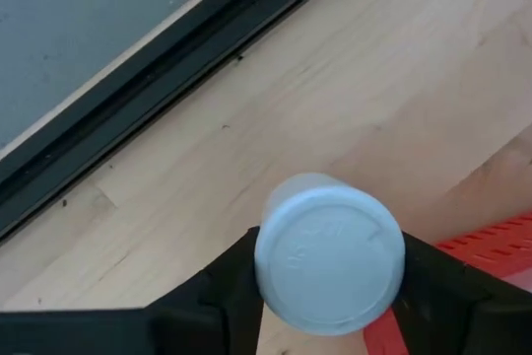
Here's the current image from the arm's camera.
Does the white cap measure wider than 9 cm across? no
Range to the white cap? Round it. approx. 8 cm
